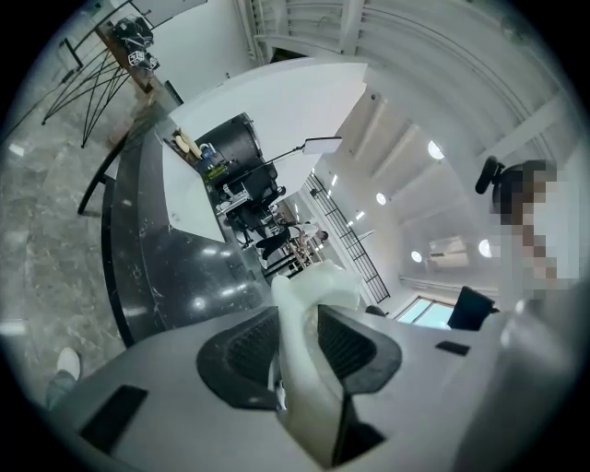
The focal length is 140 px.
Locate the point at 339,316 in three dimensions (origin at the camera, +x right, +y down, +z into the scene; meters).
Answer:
(0.028, 0.052, 0.081)

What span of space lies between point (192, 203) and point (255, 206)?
1.93 metres

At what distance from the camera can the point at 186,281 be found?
251mm

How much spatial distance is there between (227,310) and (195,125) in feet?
4.66

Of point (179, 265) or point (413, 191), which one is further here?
point (413, 191)

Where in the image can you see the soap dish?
(309, 350)

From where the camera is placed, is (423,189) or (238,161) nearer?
(238,161)

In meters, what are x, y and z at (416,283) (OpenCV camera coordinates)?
(5.074, 1.982, 4.700)

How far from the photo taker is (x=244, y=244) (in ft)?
8.30

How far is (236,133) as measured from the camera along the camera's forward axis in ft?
4.15

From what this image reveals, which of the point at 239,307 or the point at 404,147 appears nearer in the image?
the point at 239,307

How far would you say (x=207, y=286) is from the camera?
312mm

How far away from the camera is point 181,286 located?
0.23 meters

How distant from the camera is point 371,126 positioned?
4.30 metres

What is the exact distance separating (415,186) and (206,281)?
255.94 inches

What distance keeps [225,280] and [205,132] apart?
1336 mm

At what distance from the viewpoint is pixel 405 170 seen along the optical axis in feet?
14.30

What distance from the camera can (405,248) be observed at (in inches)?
207.63
